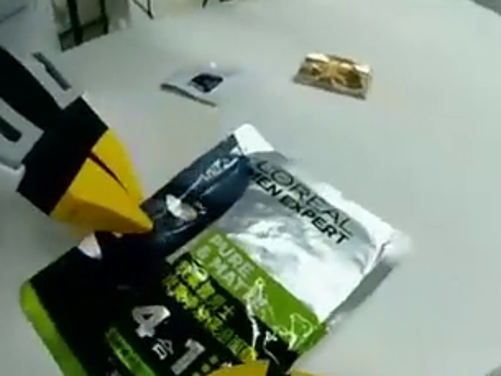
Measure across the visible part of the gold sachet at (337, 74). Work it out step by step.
Actual size ~ 6.4 cm
Edge pixels: (300, 65), (371, 83)
Size in the image = sqrt((371 - 300)**2 + (83 - 65)**2) = 73 px
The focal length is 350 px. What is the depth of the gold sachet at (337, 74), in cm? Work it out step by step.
Distance from the camera = focal length * actual size / size in the image = 350 * 6.4 / 73 = 30.7 cm
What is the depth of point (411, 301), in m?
0.152
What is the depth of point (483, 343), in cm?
13.8
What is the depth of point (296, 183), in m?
0.179
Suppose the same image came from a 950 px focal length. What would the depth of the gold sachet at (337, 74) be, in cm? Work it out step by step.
Distance from the camera = focal length * actual size / size in the image = 950 * 6.4 / 73 = 83.3 cm
